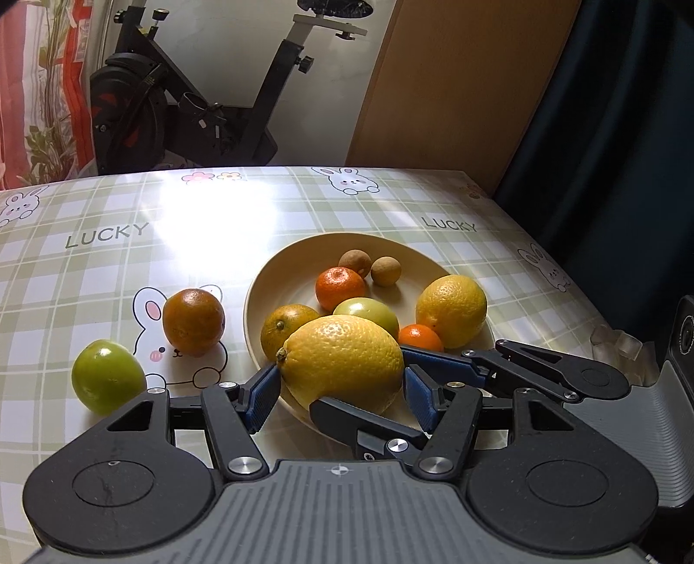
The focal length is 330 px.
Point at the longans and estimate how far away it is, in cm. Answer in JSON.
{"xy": [385, 271], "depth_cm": 27.4}
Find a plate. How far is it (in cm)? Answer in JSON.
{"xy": [295, 260], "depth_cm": 26.0}
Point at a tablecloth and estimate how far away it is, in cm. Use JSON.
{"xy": [109, 278], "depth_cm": 22.2}
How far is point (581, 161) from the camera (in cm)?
41.9
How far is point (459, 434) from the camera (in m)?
0.071
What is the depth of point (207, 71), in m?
0.965
